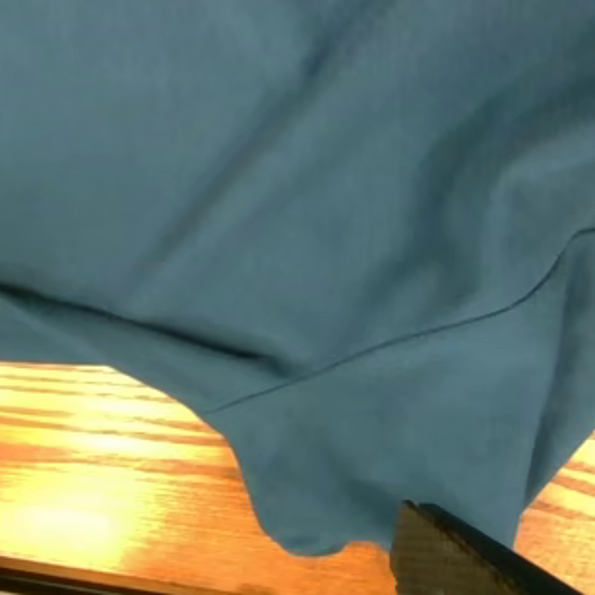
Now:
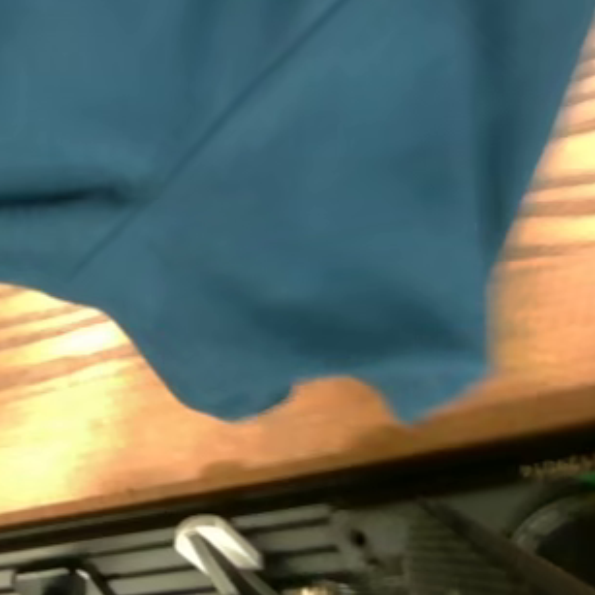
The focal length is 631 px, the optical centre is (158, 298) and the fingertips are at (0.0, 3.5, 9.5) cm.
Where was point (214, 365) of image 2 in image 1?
[299, 508]
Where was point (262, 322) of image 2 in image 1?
[347, 490]
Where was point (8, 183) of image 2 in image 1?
[203, 329]
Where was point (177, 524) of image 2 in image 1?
out of view
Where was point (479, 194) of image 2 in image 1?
[529, 458]
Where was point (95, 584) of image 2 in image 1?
out of view
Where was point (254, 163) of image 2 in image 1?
[385, 384]
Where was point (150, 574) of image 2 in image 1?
out of view
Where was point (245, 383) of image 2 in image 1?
[318, 530]
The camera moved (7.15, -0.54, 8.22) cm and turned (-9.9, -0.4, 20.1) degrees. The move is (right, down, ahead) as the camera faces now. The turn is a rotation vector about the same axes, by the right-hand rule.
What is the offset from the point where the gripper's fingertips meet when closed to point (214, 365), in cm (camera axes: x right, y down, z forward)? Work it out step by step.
In image 1: (299, 508)
Lens distortion: small
Without the rotation = (299, 508) rotated by (9.9, 0.4, -20.1) degrees = (342, 336)
Parallax in x = 342 - 214 = 128 px
Pixels from centre = 342 - 158 = 184 px
Depth = (focal length * move right - pixels from centre * move ahead) / parallax = (631 * 7.15 - 184 * 8.22) / 128 = (4511.65 - 1512.48) / 128 = 2999.17 / 128 = 23.4 cm
Right of the camera = (x - centre x) * depth / focal length = (214 - 158) * 23.4 / 631 = 2.1 cm
Down from the camera = (y - centre y) * depth / focal length = (365 - 298) * 23.4 / 631 = 2.5 cm
Offset = (right, down, depth) - fingertips = (2.1, 2.5, 23.4) - (0.0, 3.5, 9.5) = (2.1, -1.0, 13.9) cm
Is that point where the fingertips would close? no
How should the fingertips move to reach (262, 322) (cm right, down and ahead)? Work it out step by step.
In image 1: (347, 490)
Lens distortion: small
Without the rotation = (347, 490) rotated by (9.9, 0.4, -20.1) degrees = (381, 304)
Parallax in x = 381 - 262 = 119 px
Pixels from centre = 381 - 158 = 223 px
Depth = (focal length * move right - pixels from centre * move ahead) / parallax = (631 * 7.15 - 223 * 8.22) / 119 = (4511.65 - 1833.06) / 119 = 2678.59 / 119 = 22.5 cm
Right of the camera = (x - centre x) * depth / focal length = (262 - 158) * 22.5 / 631 = 3.7 cm
Down from the camera = (y - centre y) * depth / focal length = (322 - 298) * 22.5 / 631 = 0.9 cm
Offset = (right, down, depth) - fingertips = (3.7, 0.9, 22.5) - (0.0, 3.5, 9.5) = (3.7, -2.6, 13.0) cm
Is that point where the fingertips would close? no
